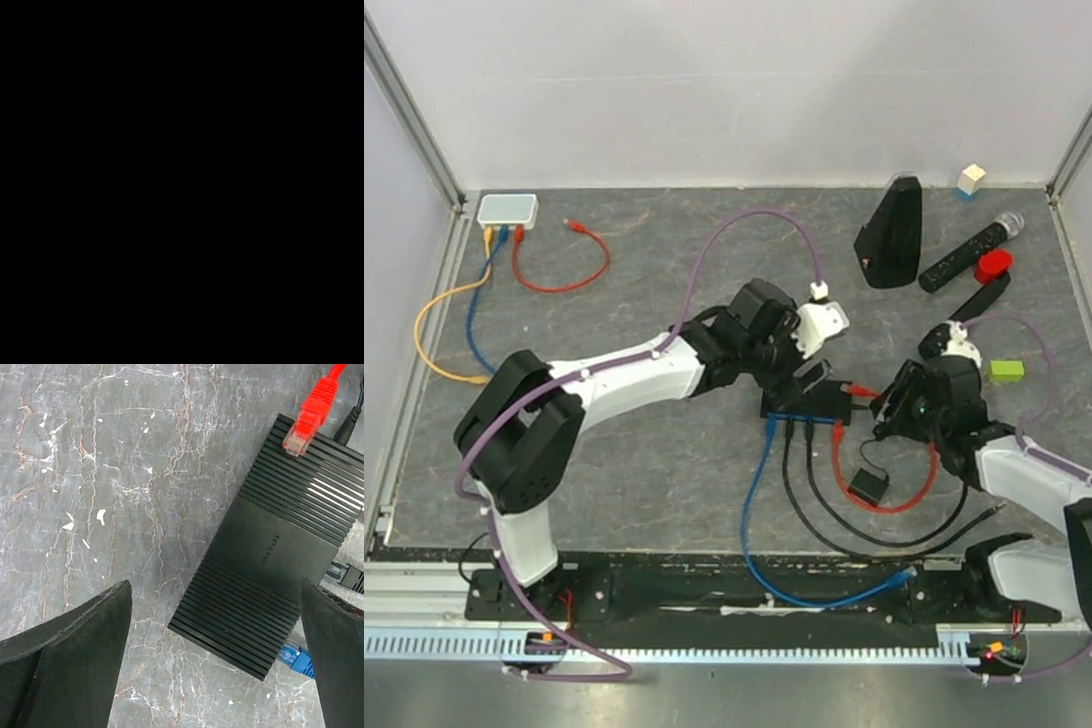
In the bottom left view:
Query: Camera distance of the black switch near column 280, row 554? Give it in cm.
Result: I'd estimate 18.5 cm.
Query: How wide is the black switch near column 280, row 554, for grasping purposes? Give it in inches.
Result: That'd be about 2.5 in.
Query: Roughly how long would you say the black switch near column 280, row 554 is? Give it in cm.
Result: 13.6 cm end to end.
